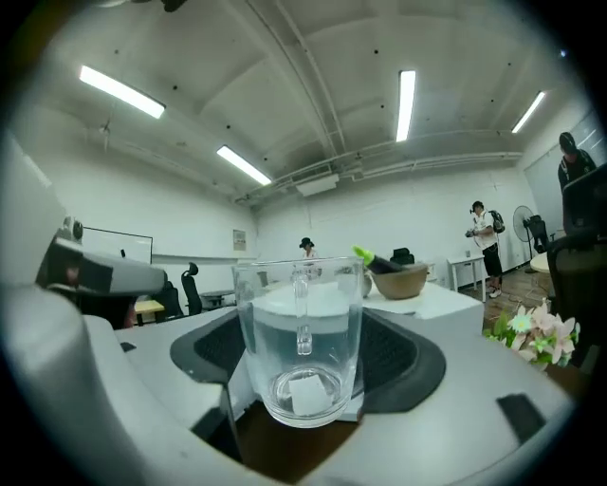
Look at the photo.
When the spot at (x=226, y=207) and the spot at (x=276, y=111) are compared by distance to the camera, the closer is the spot at (x=276, y=111).
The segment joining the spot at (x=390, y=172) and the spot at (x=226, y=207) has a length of 411 cm.
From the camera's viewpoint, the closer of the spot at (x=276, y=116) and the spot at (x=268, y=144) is the spot at (x=276, y=116).
